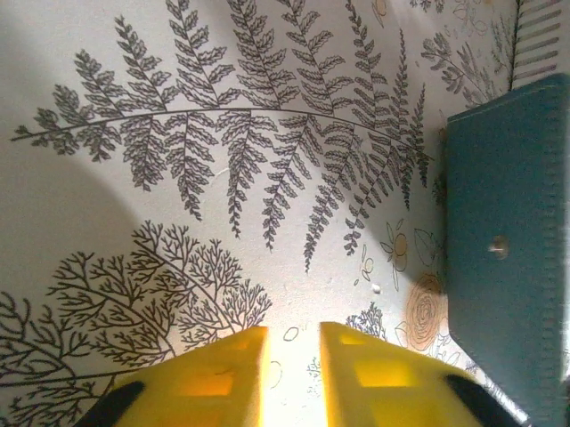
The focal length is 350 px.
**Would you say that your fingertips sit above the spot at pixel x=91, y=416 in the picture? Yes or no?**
yes

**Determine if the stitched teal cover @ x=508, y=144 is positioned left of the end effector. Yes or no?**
no

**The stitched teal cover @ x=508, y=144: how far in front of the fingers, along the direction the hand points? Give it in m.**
~0.05 meters

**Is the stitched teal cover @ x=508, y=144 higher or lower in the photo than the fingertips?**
higher

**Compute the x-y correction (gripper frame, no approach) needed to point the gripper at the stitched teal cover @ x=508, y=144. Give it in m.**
right by 0.07 meters; up by 0.04 meters

